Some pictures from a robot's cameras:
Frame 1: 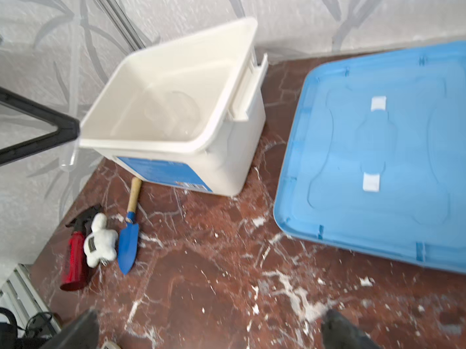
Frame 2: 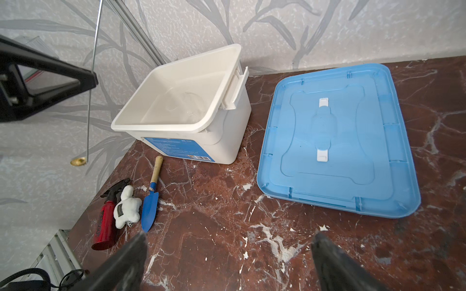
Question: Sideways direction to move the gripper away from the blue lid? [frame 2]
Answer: left

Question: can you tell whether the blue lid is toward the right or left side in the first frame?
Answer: right

